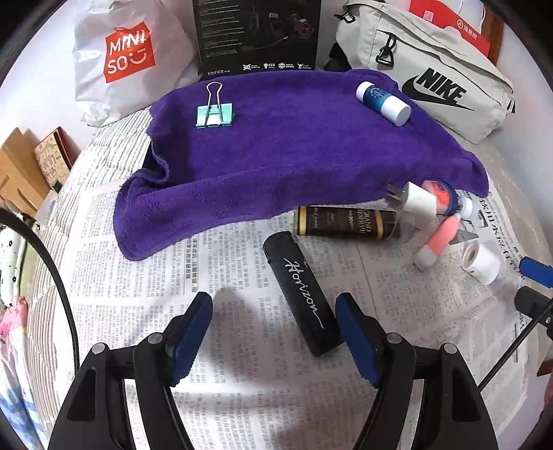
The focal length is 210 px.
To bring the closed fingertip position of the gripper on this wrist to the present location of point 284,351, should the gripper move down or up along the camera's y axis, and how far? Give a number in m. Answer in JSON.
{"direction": "down", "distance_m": 0.029}

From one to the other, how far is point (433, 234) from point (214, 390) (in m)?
0.195

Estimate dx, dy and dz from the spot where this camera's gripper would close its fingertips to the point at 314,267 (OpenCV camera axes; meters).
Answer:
(0.027, -0.017, 0.007)

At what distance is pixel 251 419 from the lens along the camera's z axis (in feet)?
0.287

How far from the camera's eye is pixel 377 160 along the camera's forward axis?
133 millimetres

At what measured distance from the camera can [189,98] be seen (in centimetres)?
21.3

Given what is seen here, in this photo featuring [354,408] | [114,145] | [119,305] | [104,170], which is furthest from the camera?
[114,145]

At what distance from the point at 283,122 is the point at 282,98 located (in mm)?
65

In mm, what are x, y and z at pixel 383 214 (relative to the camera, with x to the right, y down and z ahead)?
(80, -19, 139)

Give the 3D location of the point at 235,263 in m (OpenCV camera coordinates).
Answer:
(-0.025, 0.015, 0.139)

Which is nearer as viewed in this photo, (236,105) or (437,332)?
(437,332)

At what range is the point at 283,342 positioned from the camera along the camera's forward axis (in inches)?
4.46

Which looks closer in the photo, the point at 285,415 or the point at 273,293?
the point at 285,415

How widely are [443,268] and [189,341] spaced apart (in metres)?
0.185

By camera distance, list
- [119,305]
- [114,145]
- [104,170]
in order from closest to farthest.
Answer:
[119,305]
[104,170]
[114,145]

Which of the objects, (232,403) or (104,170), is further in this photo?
(104,170)

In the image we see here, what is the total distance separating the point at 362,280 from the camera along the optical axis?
0.430 ft

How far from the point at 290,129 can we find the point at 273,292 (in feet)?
0.540

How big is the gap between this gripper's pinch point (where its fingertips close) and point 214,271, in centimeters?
4.2

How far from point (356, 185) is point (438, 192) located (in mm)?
89

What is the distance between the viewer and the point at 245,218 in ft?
0.492

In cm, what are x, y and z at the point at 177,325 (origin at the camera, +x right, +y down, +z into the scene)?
(-4.2, 3.7, 8.1)

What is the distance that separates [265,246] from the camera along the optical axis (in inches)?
5.38

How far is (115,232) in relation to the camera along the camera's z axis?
5.09 inches

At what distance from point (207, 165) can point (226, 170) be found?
2.0cm

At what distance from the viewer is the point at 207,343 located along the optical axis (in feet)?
0.369

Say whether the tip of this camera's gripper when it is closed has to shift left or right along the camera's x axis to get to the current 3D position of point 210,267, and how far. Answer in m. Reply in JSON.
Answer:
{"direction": "left", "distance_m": 0.042}
